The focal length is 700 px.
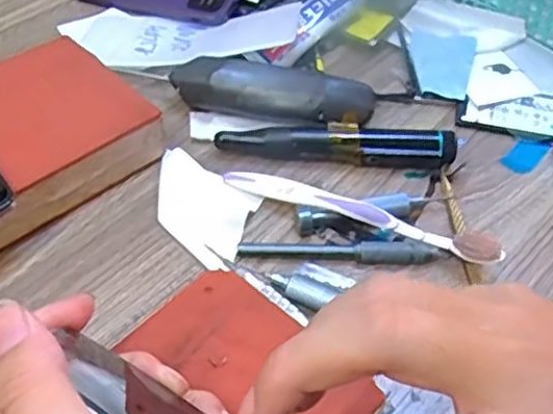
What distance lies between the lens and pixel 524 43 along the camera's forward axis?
560mm

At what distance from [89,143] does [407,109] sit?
23.5 cm

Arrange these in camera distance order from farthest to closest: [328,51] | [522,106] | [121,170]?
[328,51]
[522,106]
[121,170]

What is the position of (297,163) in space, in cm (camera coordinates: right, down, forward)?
(1.4, -2.9, 47.7)

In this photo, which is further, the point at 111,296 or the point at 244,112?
the point at 244,112

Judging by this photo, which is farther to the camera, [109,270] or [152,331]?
[109,270]

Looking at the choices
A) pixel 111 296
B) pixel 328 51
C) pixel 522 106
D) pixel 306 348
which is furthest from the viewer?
pixel 328 51

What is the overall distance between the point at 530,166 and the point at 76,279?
311 millimetres

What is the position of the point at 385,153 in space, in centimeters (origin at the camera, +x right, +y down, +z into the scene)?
(7.3, -3.6, 46.6)

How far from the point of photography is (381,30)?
1.892 feet

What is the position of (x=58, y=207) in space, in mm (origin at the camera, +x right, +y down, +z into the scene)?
(-136, 0, 441)

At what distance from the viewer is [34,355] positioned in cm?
22.6

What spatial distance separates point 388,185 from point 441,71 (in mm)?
119

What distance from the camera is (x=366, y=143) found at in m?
0.469

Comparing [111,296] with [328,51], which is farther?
[328,51]

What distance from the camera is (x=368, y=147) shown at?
0.469 metres

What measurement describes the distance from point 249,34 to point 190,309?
0.858ft

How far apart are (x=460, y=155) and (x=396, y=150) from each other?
55 millimetres

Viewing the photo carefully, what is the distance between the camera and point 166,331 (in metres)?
0.343

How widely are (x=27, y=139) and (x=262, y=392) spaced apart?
277 millimetres

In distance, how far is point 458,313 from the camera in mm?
218

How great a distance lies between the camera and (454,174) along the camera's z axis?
476mm

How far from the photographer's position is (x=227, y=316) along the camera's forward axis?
352 millimetres
